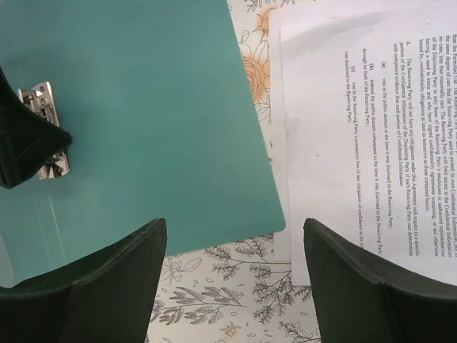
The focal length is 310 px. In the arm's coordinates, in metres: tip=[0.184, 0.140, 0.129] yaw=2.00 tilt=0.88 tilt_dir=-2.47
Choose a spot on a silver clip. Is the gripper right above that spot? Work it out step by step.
Silver clip: pixel (39, 99)
Spot straight below the gripper: (275, 206)
Offset right in the image: about -0.244 m
Offset up in the image: about 0.105 m
Image right, in the arm's axes = (cos(yaw), sin(yaw)) = (cos(2.00), sin(2.00)) = (-0.416, 0.909)
Image up, in the arm's axes = (-sin(yaw), cos(yaw)) = (-0.909, -0.416)
Move = offset right * image right + offset up * image up = -0.244 * (-0.416, 0.909) + 0.105 * (-0.909, -0.416) = (0.006, -0.265) m
Target = tip + move = (0.184, 0.140) + (0.006, -0.265) = (0.190, -0.125) m
Distance to move = sqrt(0.006^2 + (-0.265)^2) = 0.265 m
Lined up (within 0.02 m)? 0.265 >= 0.02, so no
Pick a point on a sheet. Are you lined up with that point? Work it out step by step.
Sheet: pixel (389, 162)
Spot straight below the gripper: (275, 206)
Offset right in the image: about 0.088 m
Offset up in the image: about 0.036 m
Image right, in the arm's axes = (cos(yaw), sin(yaw)) = (cos(2.00), sin(2.00)) = (-0.416, 0.909)
Image up, in the arm's axes = (-sin(yaw), cos(yaw)) = (-0.909, -0.416)
Move = offset right * image right + offset up * image up = 0.088 * (-0.416, 0.909) + 0.036 * (-0.909, -0.416) = (-0.069, 0.065) m
Target = tip + move = (0.184, 0.140) + (-0.069, 0.065) = (0.115, 0.205) m
Distance to move = sqrt((-0.069)^2 + 0.065^2) = 0.095 m
Lined up (within 0.02 m)? 0.095 >= 0.02, so no
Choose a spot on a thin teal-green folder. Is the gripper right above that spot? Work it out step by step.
Thin teal-green folder: pixel (142, 68)
Spot straight below the gripper: (275, 206)
Offset right in the image: about -0.125 m
Offset up in the image: about 0.126 m
Image right, in the arm's axes = (cos(yaw), sin(yaw)) = (cos(2.00), sin(2.00)) = (-0.416, 0.909)
Image up, in the arm's axes = (-sin(yaw), cos(yaw)) = (-0.909, -0.416)
Move = offset right * image right + offset up * image up = -0.125 * (-0.416, 0.909) + 0.126 * (-0.909, -0.416) = (-0.063, -0.166) m
Target = tip + move = (0.184, 0.140) + (-0.063, -0.166) = (0.121, -0.026) m
Distance to move = sqrt((-0.063)^2 + (-0.166)^2) = 0.178 m
Lined up (within 0.02 m)? 0.178 >= 0.02, so no
